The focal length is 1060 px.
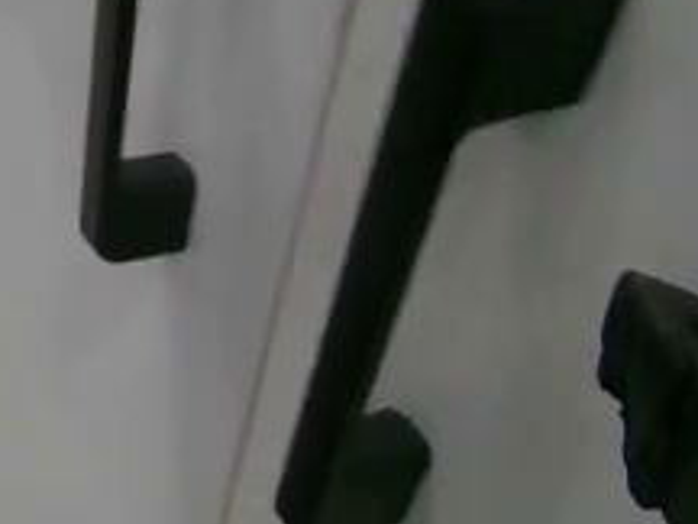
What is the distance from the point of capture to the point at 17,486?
35.3 centimetres

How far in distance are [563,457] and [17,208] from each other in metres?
0.199

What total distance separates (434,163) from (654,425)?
0.124ft

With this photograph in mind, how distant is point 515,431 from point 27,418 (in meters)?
0.218

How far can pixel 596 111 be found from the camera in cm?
13.2

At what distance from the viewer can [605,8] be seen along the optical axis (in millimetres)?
126

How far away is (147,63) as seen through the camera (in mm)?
216

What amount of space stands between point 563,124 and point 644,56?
15 millimetres

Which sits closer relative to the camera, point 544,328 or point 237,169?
point 544,328

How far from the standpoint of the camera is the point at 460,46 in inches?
4.73

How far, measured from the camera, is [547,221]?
141mm

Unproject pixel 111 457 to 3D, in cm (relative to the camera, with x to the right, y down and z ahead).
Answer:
(-6.4, 5.3, 27.3)

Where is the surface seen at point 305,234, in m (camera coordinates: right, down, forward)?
(-0.008, -0.004, 0.184)

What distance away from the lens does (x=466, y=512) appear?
16.4cm

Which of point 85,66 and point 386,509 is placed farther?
point 85,66

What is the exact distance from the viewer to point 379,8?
15.7 cm

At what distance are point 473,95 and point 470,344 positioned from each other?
45mm

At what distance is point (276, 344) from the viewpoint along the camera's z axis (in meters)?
0.199

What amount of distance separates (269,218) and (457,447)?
55 millimetres

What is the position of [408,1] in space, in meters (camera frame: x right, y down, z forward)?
(0.007, -0.036, 0.153)

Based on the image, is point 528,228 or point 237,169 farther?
point 237,169
